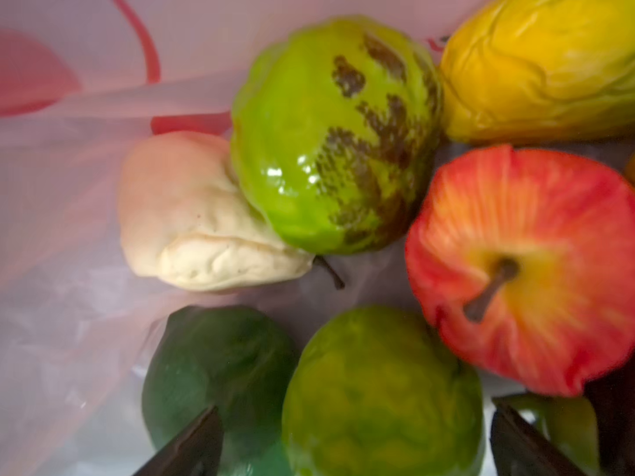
Question: Checking alignment with the red apple near (531, 242): does the arm go left or right?
Answer: right

Question: What two moves in the plane perpendicular to the gripper's axis would put the TCP in line with the bumpy green fruit near (339, 100)? In centimetres, please. Leave out the unit. Use signs: + is right and down.
Answer: -0.3, -8.6

